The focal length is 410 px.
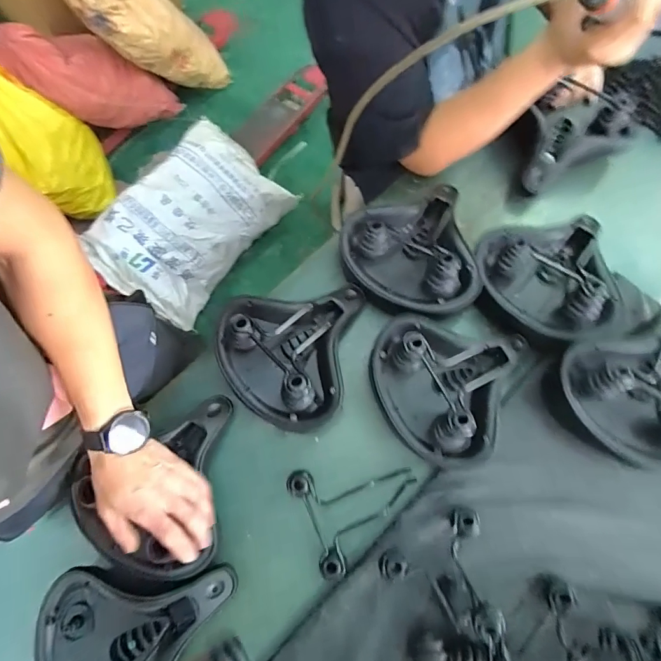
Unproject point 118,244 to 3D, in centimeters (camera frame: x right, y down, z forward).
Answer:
(-68.4, -27.6, 130.8)

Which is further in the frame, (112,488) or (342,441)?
(342,441)

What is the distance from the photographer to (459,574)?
569mm

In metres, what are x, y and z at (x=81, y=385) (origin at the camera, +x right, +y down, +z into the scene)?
(-0.251, 0.056, 0.409)

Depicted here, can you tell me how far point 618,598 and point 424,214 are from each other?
0.64 meters

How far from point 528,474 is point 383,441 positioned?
0.23m

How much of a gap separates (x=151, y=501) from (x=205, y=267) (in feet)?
3.50

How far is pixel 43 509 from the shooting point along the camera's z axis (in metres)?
0.54

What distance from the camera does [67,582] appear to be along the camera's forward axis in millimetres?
546

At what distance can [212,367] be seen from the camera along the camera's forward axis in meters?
0.68

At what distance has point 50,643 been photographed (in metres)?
0.53

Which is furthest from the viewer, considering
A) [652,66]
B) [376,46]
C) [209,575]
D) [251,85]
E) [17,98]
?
[251,85]

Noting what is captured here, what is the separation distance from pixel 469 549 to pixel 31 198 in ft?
2.27

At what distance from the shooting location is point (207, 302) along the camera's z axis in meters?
1.46

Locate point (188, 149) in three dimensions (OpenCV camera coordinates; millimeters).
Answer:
(-485, -617, 1383)

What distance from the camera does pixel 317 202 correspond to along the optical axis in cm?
157.8

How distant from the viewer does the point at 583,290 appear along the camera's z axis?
0.60 m

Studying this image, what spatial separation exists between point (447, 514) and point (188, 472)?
14.88 inches

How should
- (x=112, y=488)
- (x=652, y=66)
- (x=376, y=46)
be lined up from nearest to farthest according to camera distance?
(x=112, y=488) → (x=376, y=46) → (x=652, y=66)

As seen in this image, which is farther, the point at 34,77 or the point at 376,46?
the point at 34,77

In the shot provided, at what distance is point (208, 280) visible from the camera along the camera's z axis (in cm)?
143.2

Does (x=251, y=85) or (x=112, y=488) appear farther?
(x=251, y=85)

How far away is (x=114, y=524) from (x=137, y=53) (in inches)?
59.01
